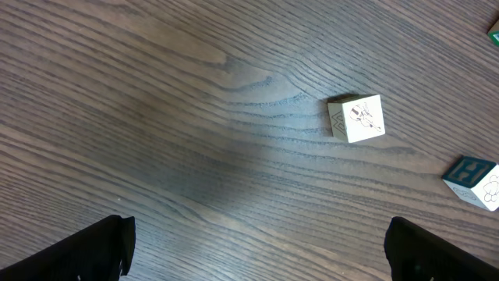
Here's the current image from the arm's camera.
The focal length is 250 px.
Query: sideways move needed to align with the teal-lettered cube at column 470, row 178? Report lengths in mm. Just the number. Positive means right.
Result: 189
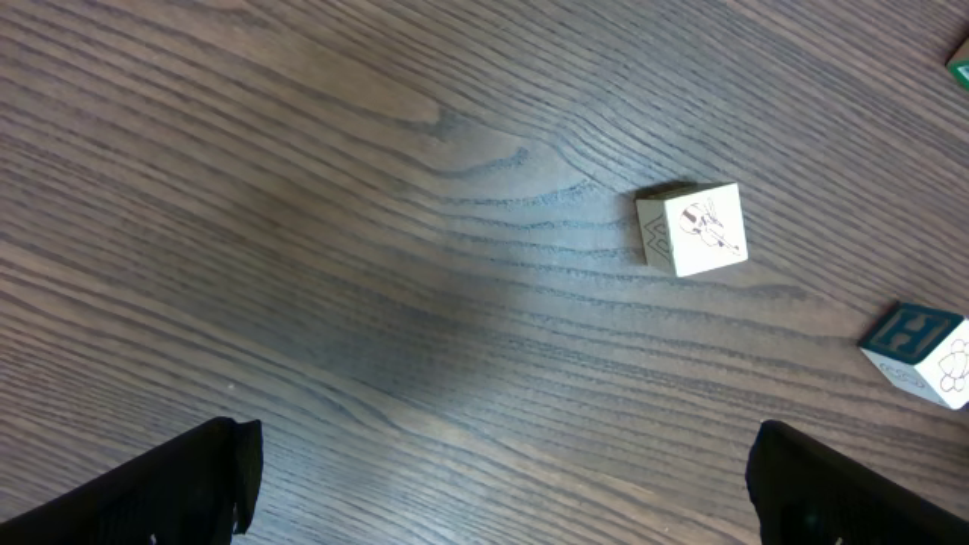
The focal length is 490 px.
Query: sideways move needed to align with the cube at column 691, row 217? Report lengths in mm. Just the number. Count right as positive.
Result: 79
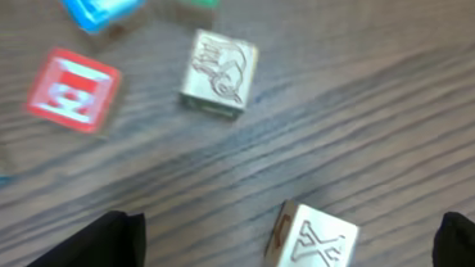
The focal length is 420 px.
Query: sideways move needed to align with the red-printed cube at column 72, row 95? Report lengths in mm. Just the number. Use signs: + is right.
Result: -85
